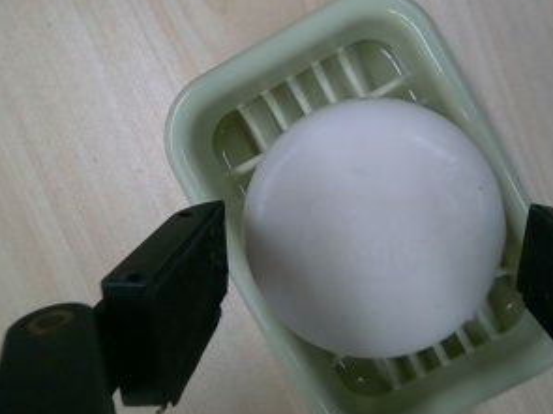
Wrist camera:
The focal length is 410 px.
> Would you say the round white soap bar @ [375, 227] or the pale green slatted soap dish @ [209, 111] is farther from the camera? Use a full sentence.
Between the round white soap bar @ [375, 227] and the pale green slatted soap dish @ [209, 111], the more distant from the lens is the pale green slatted soap dish.
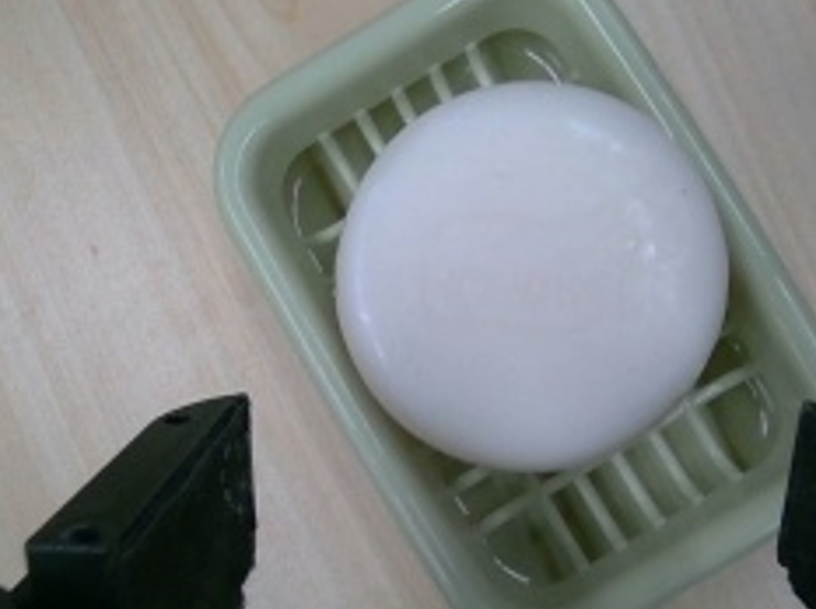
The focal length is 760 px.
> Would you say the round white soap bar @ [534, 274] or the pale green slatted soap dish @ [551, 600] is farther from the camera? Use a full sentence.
Between the round white soap bar @ [534, 274] and the pale green slatted soap dish @ [551, 600], the more distant from the lens is the pale green slatted soap dish.
